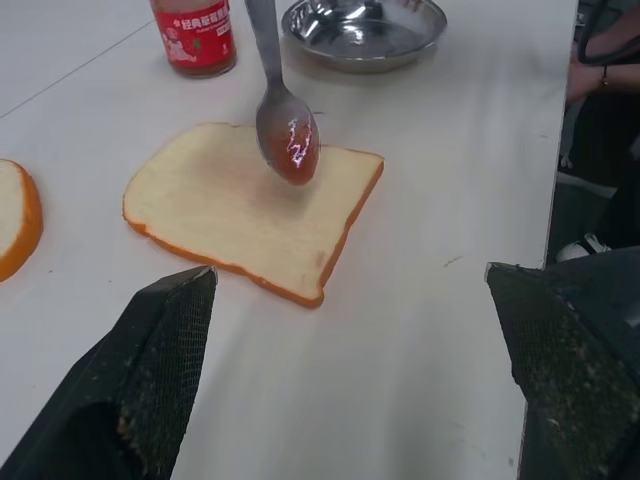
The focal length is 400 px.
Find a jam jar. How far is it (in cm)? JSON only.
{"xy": [197, 37], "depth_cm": 30.1}
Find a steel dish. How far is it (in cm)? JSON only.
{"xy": [364, 32], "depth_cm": 36.5}
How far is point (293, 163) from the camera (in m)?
0.20
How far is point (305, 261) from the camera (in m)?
0.21
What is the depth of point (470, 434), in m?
0.16
